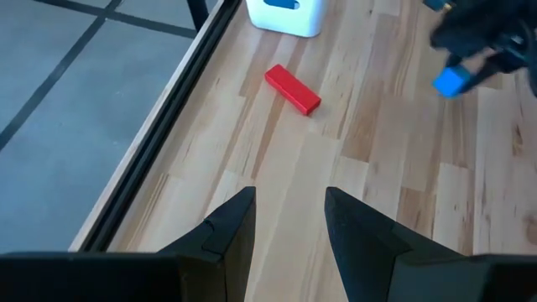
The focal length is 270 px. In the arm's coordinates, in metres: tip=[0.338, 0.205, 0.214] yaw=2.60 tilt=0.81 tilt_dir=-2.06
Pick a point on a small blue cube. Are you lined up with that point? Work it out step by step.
Small blue cube: at (454, 76)
Where the gripper would land if lowered straight down: (291, 258)
Error right in the image: about 0.210 m
Error up in the image: about 0.204 m
Image right, in the arm's axes = (cos(yaw), sin(yaw)) = (cos(2.60), sin(2.60)) = (-0.857, 0.516)
Image up, in the arm's axes = (-sin(yaw), cos(yaw)) = (-0.516, -0.857)
Move = error right * image right + error up * image up = 0.210 * (-0.857, 0.516) + 0.204 * (-0.516, -0.857) = (-0.285, -0.066) m
Target = tip + move = (0.338, 0.205) + (-0.285, -0.066) = (0.053, 0.139) m
Length of the move = sqrt((-0.285)^2 + (-0.066)^2) = 0.293 m
Lined up (within 0.02 m)? 0.293 >= 0.02, so no
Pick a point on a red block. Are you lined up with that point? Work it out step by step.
Red block: at (280, 79)
Where the gripper would land if lowered straight down: (291, 258)
Error right in the image: about -0.008 m
Error up in the image: about 0.246 m
Image right, in the arm's axes = (cos(yaw), sin(yaw)) = (cos(2.60), sin(2.60)) = (-0.857, 0.516)
Image up, in the arm's axes = (-sin(yaw), cos(yaw)) = (-0.516, -0.857)
Move = error right * image right + error up * image up = -0.008 * (-0.857, 0.516) + 0.246 * (-0.516, -0.857) = (-0.120, -0.215) m
Target = tip + move = (0.338, 0.205) + (-0.120, -0.215) = (0.218, -0.010) m
Length of the move = sqrt((-0.120)^2 + (-0.215)^2) = 0.246 m
Lined up (within 0.02 m)? 0.246 >= 0.02, so no
